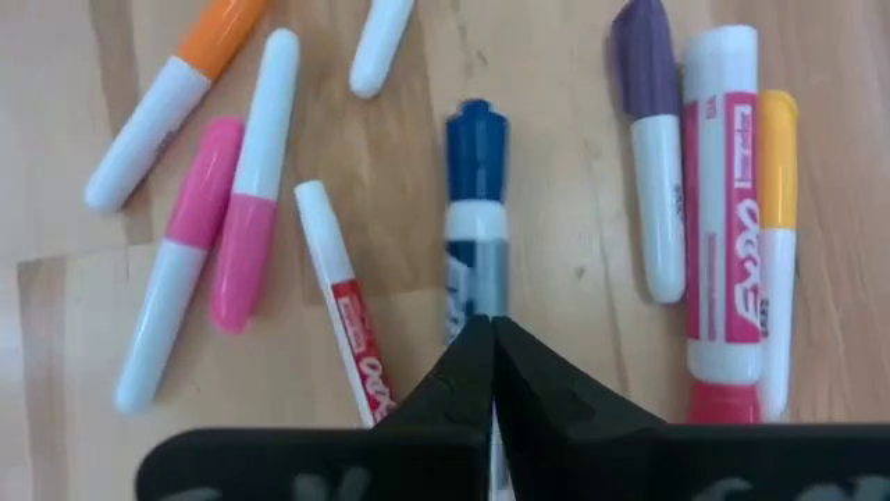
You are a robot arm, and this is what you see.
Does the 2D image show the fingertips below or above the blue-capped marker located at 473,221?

below

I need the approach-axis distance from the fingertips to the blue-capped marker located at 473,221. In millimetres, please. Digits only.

19

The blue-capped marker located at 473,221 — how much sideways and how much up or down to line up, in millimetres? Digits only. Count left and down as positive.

+4, -22

